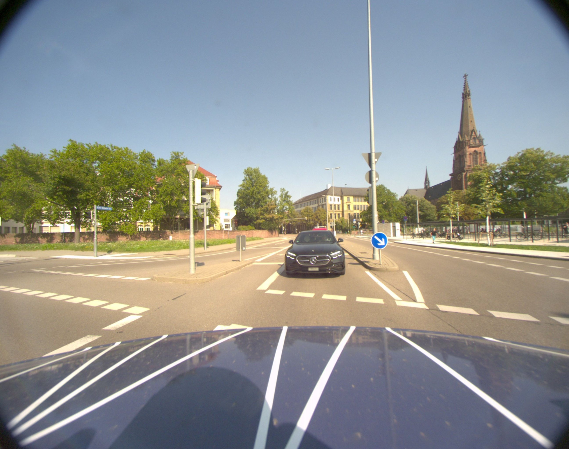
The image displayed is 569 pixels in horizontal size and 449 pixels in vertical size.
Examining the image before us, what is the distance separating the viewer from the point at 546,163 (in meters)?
44.2

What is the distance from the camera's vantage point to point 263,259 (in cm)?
1189

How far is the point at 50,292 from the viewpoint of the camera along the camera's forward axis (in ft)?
19.3

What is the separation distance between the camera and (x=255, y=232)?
52.9 m

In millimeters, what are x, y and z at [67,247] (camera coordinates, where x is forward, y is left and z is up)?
(17790, 19425, -1838)

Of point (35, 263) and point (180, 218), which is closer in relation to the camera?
point (35, 263)

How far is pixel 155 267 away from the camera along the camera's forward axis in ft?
33.4

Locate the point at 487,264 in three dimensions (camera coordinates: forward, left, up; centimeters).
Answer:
(825, -832, -155)

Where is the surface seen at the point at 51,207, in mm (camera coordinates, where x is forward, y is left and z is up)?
(33223, 38962, 3138)

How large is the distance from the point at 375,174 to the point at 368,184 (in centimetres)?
147

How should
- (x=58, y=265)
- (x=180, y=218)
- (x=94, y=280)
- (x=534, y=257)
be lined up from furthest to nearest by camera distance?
(x=180, y=218) → (x=58, y=265) → (x=534, y=257) → (x=94, y=280)

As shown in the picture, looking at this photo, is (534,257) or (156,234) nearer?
(534,257)

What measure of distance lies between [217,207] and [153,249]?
33.5m

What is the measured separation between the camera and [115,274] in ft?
27.3

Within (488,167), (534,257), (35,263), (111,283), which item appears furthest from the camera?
(488,167)

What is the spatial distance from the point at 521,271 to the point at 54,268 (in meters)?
20.2

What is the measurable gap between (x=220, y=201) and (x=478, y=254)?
57.3m

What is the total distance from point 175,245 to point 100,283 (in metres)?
15.0

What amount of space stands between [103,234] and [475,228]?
73455mm

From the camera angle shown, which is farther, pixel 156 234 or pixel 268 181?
pixel 268 181

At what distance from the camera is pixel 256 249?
64.5ft

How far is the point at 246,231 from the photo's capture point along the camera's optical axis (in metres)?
50.7

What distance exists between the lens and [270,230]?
5892 cm
